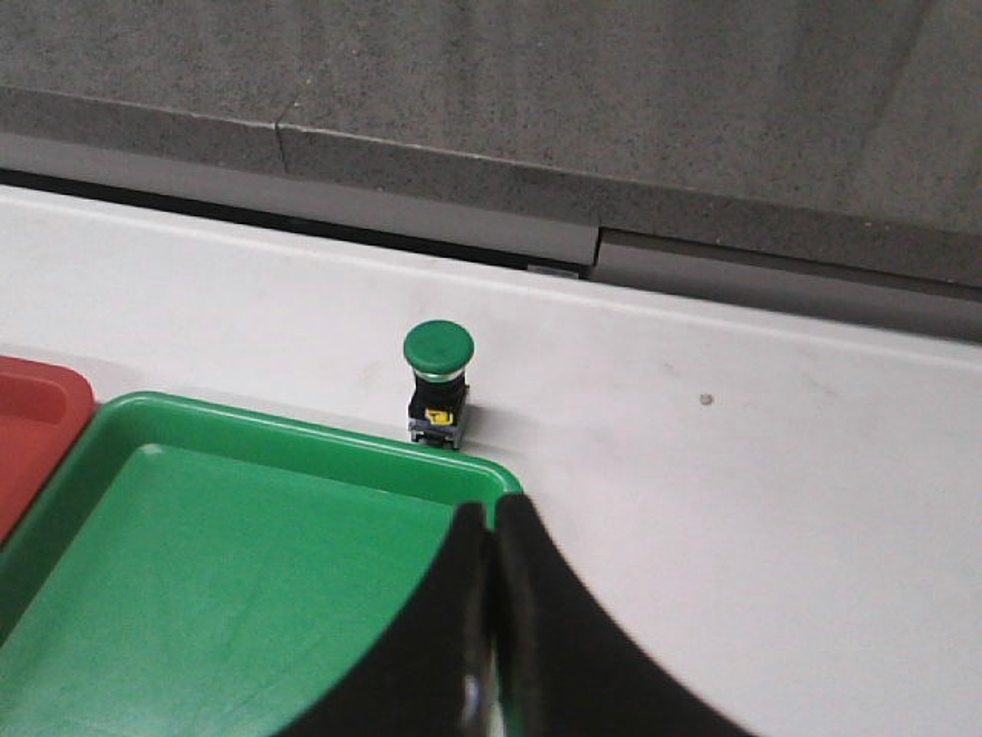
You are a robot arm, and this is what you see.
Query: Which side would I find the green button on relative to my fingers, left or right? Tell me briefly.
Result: Left, I think.
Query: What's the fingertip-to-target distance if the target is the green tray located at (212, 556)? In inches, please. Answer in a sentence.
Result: The gap is 13.0 inches.
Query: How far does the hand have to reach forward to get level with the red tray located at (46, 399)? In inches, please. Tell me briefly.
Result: 12.0 inches along the approach axis.
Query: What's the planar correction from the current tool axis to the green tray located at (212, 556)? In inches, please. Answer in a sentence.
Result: Go 5.9 inches left and 6.8 inches down.
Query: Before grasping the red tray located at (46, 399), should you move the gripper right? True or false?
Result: false
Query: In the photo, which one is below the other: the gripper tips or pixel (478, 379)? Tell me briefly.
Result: In the photo, the gripper tips are below pixel (478, 379).
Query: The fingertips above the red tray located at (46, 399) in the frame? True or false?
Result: False.
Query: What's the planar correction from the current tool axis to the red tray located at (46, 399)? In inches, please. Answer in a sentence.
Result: You'd move 10.3 inches left and 4.4 inches down.
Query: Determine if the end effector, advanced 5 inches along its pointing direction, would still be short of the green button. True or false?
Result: true
